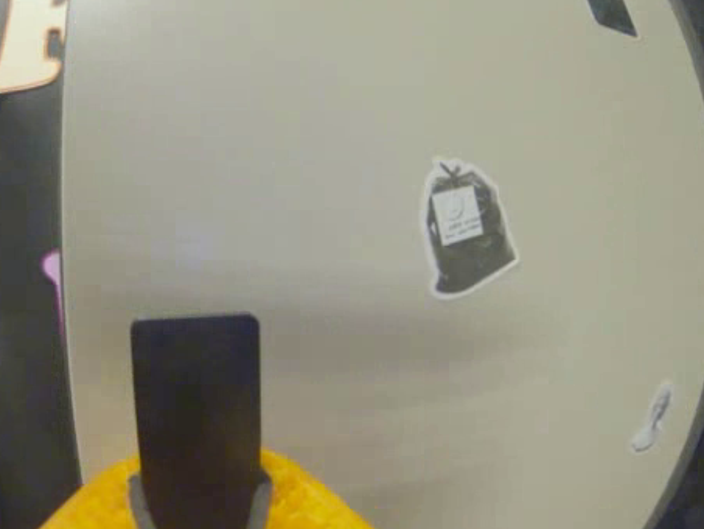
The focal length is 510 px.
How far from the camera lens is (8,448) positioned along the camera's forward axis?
2.125 feet

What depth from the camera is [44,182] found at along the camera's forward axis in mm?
685

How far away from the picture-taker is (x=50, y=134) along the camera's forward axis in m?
0.689

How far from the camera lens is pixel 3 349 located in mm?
658

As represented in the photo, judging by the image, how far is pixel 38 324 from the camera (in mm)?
676

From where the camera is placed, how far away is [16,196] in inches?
26.42
